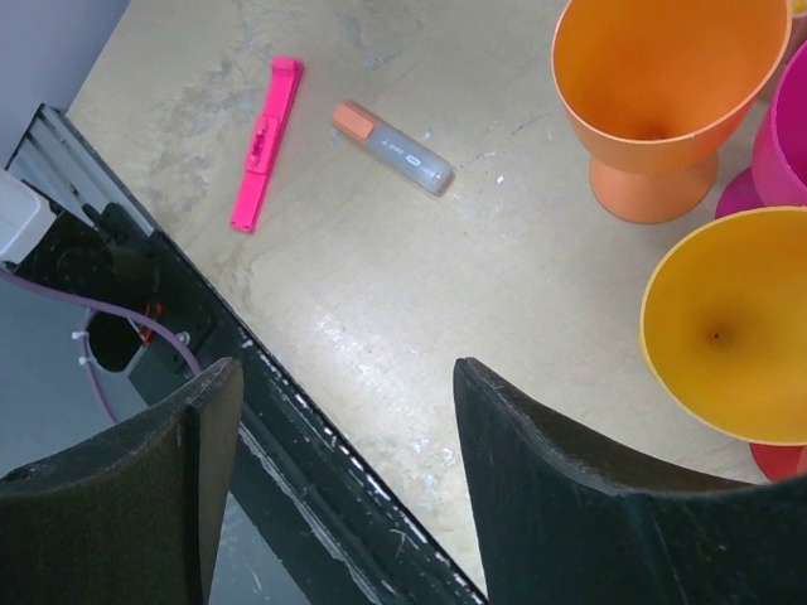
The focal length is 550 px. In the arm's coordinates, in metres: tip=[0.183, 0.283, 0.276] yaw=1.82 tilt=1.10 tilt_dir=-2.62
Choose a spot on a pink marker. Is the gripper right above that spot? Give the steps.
Pink marker: at (266, 140)
Where the gripper would land: (529, 378)
Gap right in the picture: about -0.215 m
Gap up in the picture: about 0.214 m
Picture right, in the arm's axes = (cos(yaw), sin(yaw)) = (cos(1.82), sin(1.82)) = (-0.247, 0.969)
Picture up, in the arm's axes = (-sin(yaw), cos(yaw)) = (-0.969, -0.247)
Move = gap right * picture right + gap up * picture up = -0.215 * (-0.247, 0.969) + 0.214 * (-0.969, -0.247) = (-0.154, -0.261) m
New position = tip + move = (0.183, 0.283) + (-0.154, -0.261) = (0.029, 0.022) m
Distance to move = sqrt((-0.154)^2 + (-0.261)^2) = 0.303 m
Lined up (within 0.02 m)? 0.303 >= 0.02, so no
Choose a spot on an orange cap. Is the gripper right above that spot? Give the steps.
Orange cap: at (354, 121)
Where the gripper would land: (529, 378)
Gap right in the picture: about -0.124 m
Gap up in the picture: about 0.208 m
Picture right, in the arm's axes = (cos(yaw), sin(yaw)) = (cos(1.82), sin(1.82)) = (-0.247, 0.969)
Picture up, in the arm's axes = (-sin(yaw), cos(yaw)) = (-0.969, -0.247)
Move = gap right * picture right + gap up * picture up = -0.124 * (-0.247, 0.969) + 0.208 * (-0.969, -0.247) = (-0.171, -0.172) m
New position = tip + move = (0.183, 0.283) + (-0.171, -0.172) = (0.012, 0.111) m
Distance to move = sqrt((-0.171)^2 + (-0.172)^2) = 0.243 m
Lined up (within 0.02 m)? 0.243 >= 0.02, so no
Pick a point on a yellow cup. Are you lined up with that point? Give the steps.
Yellow cup: at (766, 322)
Where the gripper would land: (529, 378)
Gap right in the picture: about 0.122 m
Gap up in the picture: about 0.022 m
Picture right, in the arm's axes = (cos(yaw), sin(yaw)) = (cos(1.82), sin(1.82)) = (-0.247, 0.969)
Picture up, in the arm's axes = (-sin(yaw), cos(yaw)) = (-0.969, -0.247)
Move = gap right * picture right + gap up * picture up = 0.122 * (-0.247, 0.969) + 0.022 * (-0.969, -0.247) = (-0.051, 0.113) m
New position = tip + move = (0.183, 0.283) + (-0.051, 0.113) = (0.132, 0.396) m
Distance to move = sqrt((-0.051)^2 + 0.113^2) = 0.124 m
Lined up (within 0.02 m)? 0.124 >= 0.02, so no
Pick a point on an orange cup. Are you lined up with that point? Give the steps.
Orange cup: at (665, 87)
Where the gripper would land: (529, 378)
Gap right in the picture: about 0.092 m
Gap up in the picture: about 0.147 m
Picture right, in the arm's axes = (cos(yaw), sin(yaw)) = (cos(1.82), sin(1.82)) = (-0.247, 0.969)
Picture up, in the arm's axes = (-sin(yaw), cos(yaw)) = (-0.969, -0.247)
Move = gap right * picture right + gap up * picture up = 0.092 * (-0.247, 0.969) + 0.147 * (-0.969, -0.247) = (-0.165, 0.053) m
New position = tip + move = (0.183, 0.283) + (-0.165, 0.053) = (0.018, 0.336) m
Distance to move = sqrt((-0.165)^2 + 0.053^2) = 0.173 m
Lined up (within 0.02 m)? 0.173 >= 0.02, so no
